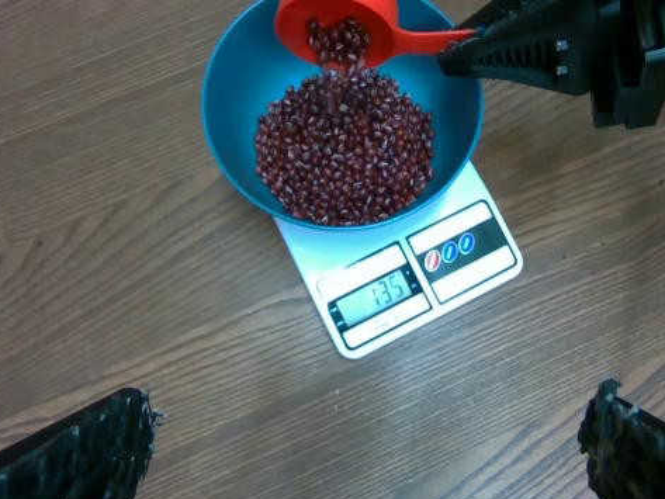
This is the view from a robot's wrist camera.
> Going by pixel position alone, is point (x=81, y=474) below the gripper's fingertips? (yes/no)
Yes.
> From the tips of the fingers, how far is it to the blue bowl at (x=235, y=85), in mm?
Measured at the fingertips, my distance to the blue bowl at (x=235, y=85) is 265 mm.
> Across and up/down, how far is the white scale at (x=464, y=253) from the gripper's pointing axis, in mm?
The sideways and vertical offset from the gripper's axis to the white scale at (x=464, y=253) is 67 mm right and 77 mm down.
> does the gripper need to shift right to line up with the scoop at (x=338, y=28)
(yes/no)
No
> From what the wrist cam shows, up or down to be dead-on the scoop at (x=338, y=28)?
In my own camera frame, to point at the scoop at (x=338, y=28) I have to go up.
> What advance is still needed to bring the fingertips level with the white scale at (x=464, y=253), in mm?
The axial distance from the jaws to the white scale at (x=464, y=253) is 234 mm.
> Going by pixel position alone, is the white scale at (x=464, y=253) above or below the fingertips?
The white scale at (x=464, y=253) appears above the fingertips in the photo.
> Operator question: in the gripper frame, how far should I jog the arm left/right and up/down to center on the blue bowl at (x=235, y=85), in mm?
The sideways and vertical offset from the gripper's axis to the blue bowl at (x=235, y=85) is 91 mm left and 40 mm up.
